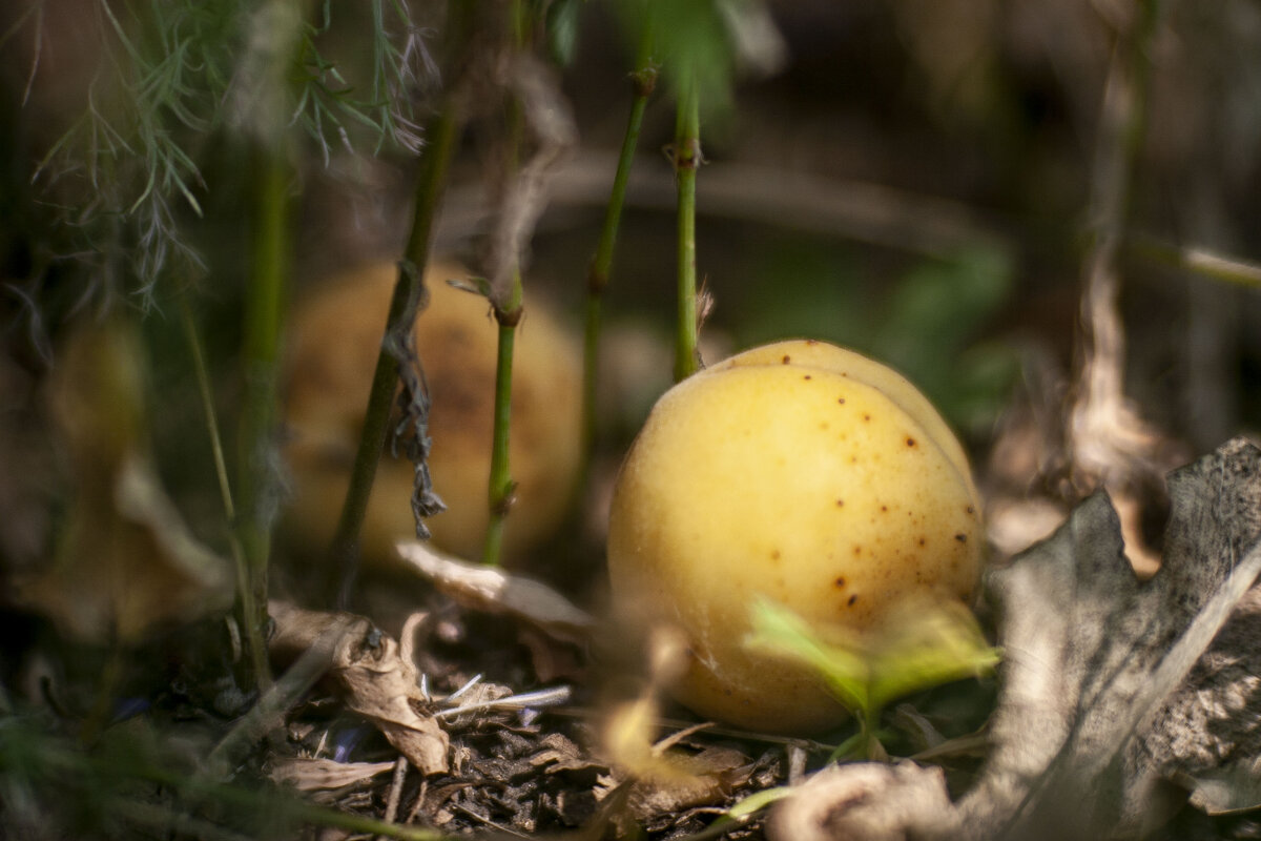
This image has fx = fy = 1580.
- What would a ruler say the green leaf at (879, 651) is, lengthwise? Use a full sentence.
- The longest measurement of the green leaf at (879, 651) is around 2.8 centimeters.
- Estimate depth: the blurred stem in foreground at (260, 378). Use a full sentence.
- The depth of the blurred stem in foreground at (260, 378) is 17.1 centimeters.
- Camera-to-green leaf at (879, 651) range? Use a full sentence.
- The camera sees the green leaf at (879, 651) at a depth of 18.0 centimeters.
